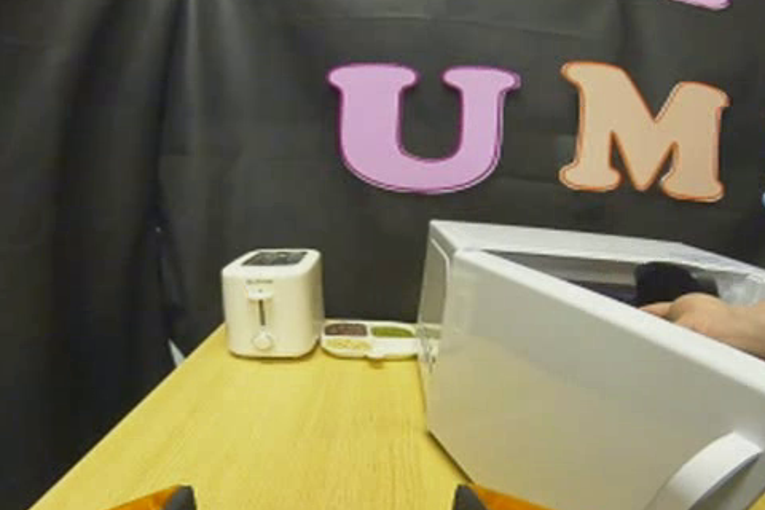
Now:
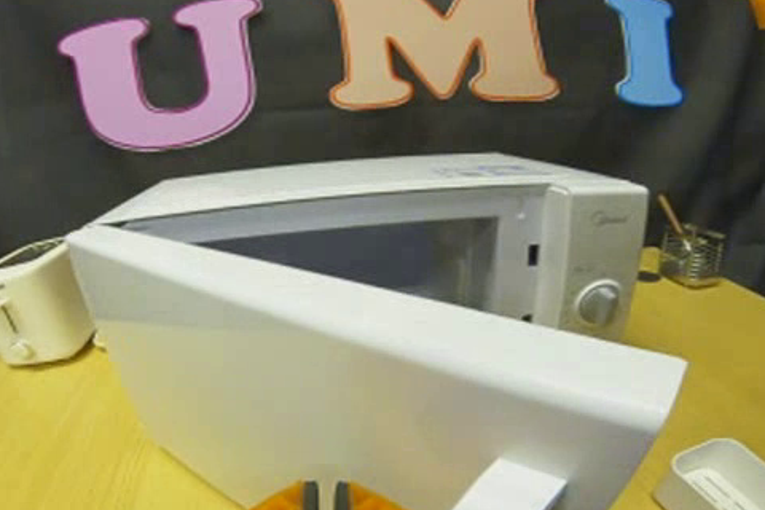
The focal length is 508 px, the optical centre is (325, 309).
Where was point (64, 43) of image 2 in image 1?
[335, 74]
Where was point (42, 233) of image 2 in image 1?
[274, 242]
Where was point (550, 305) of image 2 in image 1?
hidden
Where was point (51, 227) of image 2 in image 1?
[282, 239]
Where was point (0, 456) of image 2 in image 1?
[263, 433]
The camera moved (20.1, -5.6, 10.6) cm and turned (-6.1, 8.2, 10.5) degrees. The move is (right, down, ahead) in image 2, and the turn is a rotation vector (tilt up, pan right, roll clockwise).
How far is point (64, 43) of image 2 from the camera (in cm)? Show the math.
Same point in image 1: (335, 74)
Lens distortion: too large to triangulate
Estimated depth ≈ 56.0 cm
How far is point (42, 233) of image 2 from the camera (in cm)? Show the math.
Same point in image 1: (274, 242)
Lens distortion: too large to triangulate
Estimated depth ≈ 69.4 cm
